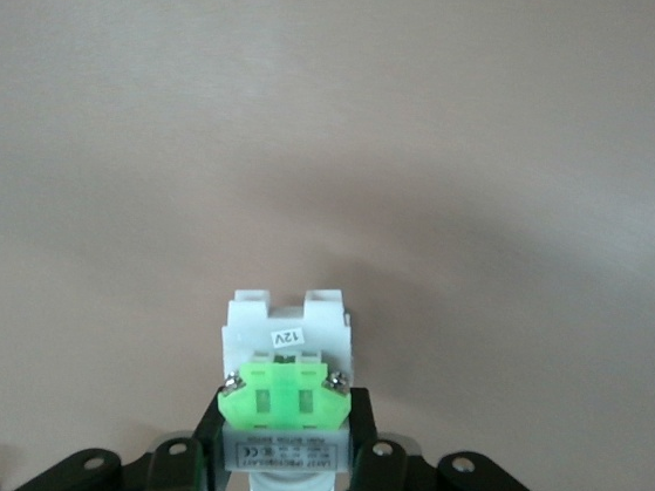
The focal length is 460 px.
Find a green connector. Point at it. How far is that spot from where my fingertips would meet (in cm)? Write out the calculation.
Where the fingertips would meet: at (291, 428), depth ≈ 16.4 cm
Green connector: at (281, 395), depth ≈ 13.1 cm
Forward = object depth - fingertip depth = 13.1 - 16.4 = -3.3 cm
Right of the fingertips ≈ -0.1 cm
Down from the fingertips ≈ -2.2 cm
Distance = √(forward² + right² + down²) = √((-3.3)² + (-0.1)² + (-2.2)²) = 4.0 cm
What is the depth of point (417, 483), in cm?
11.0
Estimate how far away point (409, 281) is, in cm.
28.2
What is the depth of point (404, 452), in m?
0.117
